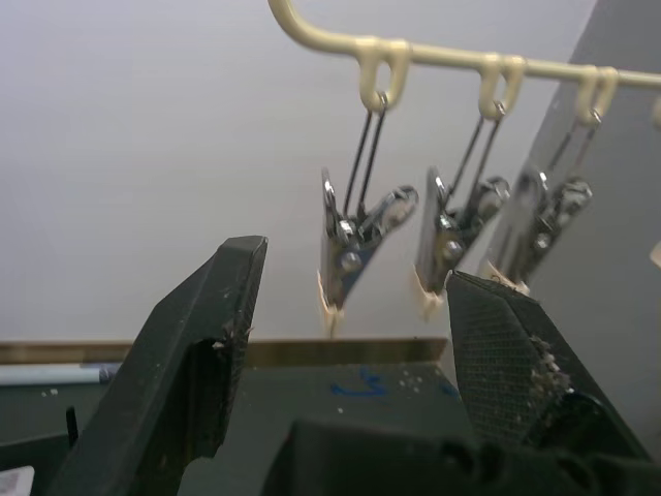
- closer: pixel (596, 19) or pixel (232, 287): Pixel (232, 287).
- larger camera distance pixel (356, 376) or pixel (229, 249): Pixel (356, 376).
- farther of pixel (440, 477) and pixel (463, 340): Pixel (463, 340).
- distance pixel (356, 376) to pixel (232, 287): 34 inches.
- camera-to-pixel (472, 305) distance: 4 inches.
